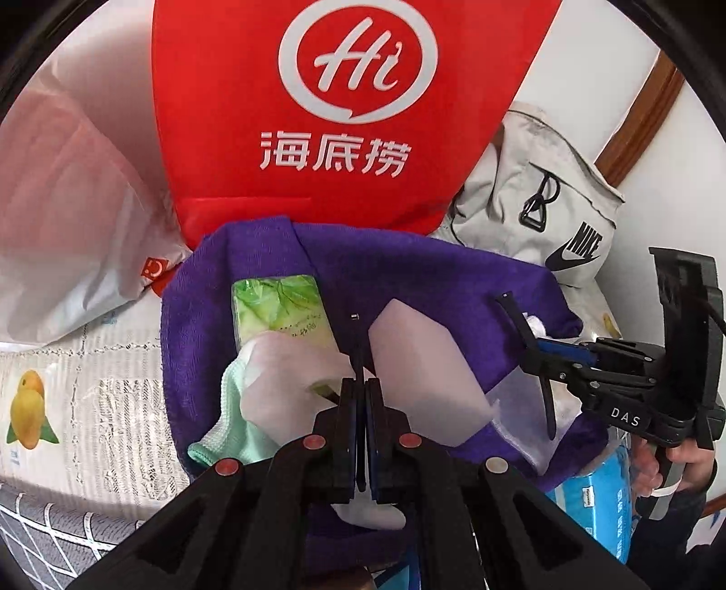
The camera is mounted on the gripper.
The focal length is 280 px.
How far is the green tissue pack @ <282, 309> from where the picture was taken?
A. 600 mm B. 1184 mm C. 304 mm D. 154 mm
D

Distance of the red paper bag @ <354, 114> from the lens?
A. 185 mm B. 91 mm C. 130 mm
C

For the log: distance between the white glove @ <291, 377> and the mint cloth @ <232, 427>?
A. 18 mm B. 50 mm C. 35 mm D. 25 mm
C

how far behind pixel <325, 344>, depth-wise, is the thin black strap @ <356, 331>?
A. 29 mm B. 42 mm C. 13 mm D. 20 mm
B

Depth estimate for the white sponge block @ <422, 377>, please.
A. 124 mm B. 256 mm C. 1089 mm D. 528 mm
A

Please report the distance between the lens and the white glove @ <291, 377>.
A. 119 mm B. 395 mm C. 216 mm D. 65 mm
A

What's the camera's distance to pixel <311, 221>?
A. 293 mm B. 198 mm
B

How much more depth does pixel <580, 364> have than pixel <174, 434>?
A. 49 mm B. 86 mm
A

